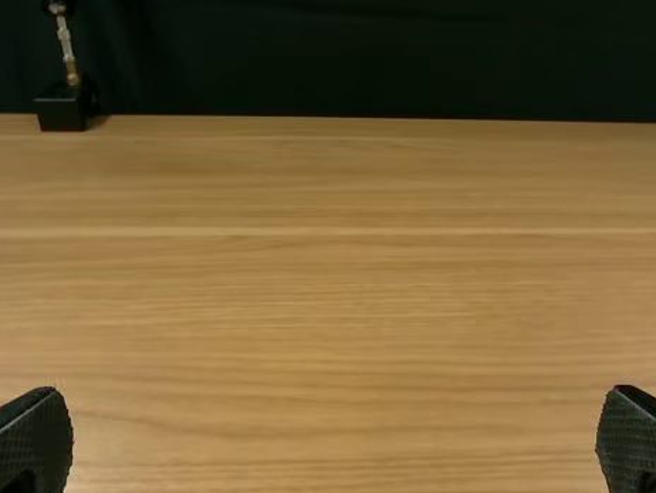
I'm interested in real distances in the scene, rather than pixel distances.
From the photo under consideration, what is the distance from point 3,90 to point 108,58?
13.4 cm

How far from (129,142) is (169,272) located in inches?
8.82

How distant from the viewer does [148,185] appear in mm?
471

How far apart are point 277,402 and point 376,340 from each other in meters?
0.072

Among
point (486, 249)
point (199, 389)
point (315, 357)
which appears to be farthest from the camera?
point (486, 249)

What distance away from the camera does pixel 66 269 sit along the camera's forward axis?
1.223ft

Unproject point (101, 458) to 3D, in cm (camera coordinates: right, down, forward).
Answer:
(-10.4, 9.8, 25.8)

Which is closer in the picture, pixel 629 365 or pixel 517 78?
pixel 629 365

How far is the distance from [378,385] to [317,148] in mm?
300

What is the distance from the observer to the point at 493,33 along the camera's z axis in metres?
0.667

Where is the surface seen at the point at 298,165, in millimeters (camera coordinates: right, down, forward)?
(-27, -76, 511)

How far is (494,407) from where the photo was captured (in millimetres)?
289

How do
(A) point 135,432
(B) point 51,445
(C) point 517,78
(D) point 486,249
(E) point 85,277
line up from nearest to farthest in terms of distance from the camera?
(B) point 51,445
(A) point 135,432
(E) point 85,277
(D) point 486,249
(C) point 517,78

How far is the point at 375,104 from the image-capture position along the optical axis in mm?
717

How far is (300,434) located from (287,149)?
1.076 feet

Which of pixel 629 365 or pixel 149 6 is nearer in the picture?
pixel 629 365

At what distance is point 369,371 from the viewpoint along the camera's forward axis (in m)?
0.306

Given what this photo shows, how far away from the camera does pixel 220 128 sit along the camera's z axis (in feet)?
1.890

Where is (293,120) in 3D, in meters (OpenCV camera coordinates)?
(-0.038, -0.139, 0.601)

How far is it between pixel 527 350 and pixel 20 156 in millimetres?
468

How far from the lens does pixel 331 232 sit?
42.0 cm

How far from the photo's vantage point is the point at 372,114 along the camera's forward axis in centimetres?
72.5

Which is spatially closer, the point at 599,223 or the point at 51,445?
the point at 51,445
